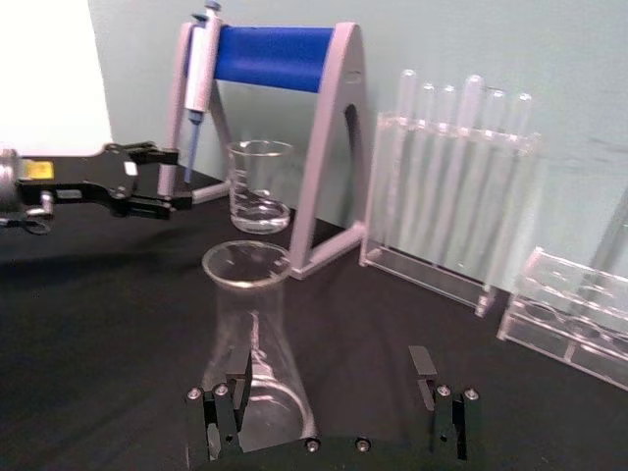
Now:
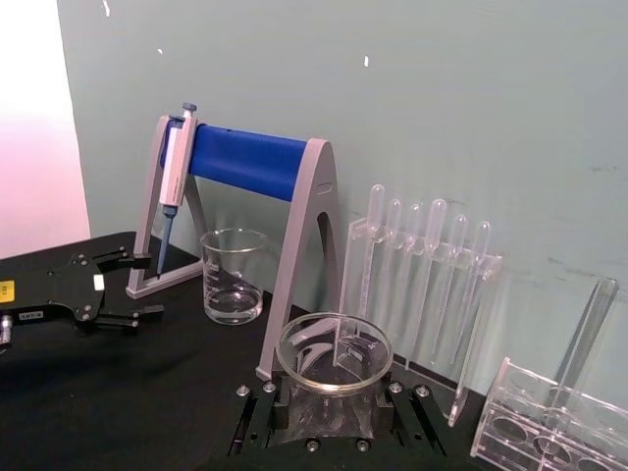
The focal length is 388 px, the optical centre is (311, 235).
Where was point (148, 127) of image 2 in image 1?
[170, 47]
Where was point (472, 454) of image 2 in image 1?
[500, 337]
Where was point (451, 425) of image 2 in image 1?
[480, 315]
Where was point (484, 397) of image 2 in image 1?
[512, 294]
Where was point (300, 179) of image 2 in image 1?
[328, 66]
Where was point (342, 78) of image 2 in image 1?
out of view
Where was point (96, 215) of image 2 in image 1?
hidden
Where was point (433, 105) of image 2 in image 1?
out of view
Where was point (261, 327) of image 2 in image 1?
[288, 234]
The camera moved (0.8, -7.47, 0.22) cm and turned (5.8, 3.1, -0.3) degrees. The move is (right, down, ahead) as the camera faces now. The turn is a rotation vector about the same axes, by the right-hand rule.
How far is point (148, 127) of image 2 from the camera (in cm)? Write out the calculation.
In image 1: (170, 47)
Lens distortion: small
Without the rotation = (170, 47) rotated by (-5.8, -3.1, 0.3) degrees = (153, 89)
Disparity in y = 89 − 127 = -38 px
Pixels from centre = 89 − 235 = -146 px
Depth = (focal length × move down − pixels from centre × move ahead) ÷ disparity = (388 × (-7.47) − (-146) × 0.22) ÷ (-38) = (-2898.36 − (-32.12)) ÷ (-38) = -2866.24 ÷ (-38) = 75.4 cm
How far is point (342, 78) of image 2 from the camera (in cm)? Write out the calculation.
In image 1: out of view, so can't triangulate
Depth ≈ 46.8 cm
